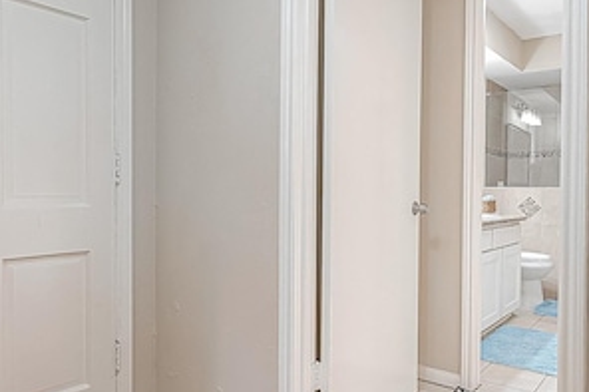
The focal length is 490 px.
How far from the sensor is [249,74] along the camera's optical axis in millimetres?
1753

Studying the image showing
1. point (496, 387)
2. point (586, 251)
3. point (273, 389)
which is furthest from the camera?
point (496, 387)

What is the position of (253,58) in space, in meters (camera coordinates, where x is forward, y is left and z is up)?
(1.74, 0.14, 0.49)

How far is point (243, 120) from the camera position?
1.77 meters

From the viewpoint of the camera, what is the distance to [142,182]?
6.69ft

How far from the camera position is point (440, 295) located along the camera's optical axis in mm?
2474

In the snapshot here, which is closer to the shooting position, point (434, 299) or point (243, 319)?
point (243, 319)

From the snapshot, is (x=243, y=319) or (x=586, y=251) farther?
(x=243, y=319)

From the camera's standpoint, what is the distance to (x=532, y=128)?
202 inches

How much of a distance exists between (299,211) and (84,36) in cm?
104

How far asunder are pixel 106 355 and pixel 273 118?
1128 millimetres

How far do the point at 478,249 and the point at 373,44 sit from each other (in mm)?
1188

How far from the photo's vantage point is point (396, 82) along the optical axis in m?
2.10

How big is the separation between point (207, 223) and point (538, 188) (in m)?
4.10

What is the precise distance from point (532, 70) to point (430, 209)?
8.49ft

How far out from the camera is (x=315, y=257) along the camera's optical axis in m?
1.72

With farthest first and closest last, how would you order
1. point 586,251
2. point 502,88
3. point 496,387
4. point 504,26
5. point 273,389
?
point 502,88, point 504,26, point 496,387, point 273,389, point 586,251

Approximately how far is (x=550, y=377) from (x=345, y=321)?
151cm

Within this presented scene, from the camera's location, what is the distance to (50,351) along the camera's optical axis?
1774 mm

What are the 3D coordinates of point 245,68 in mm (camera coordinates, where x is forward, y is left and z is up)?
(1764, 167, 458)

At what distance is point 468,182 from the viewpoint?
2398mm

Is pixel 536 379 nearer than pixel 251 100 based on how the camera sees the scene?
No

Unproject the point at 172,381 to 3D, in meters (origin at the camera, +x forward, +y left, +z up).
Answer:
(2.02, 0.49, -0.76)
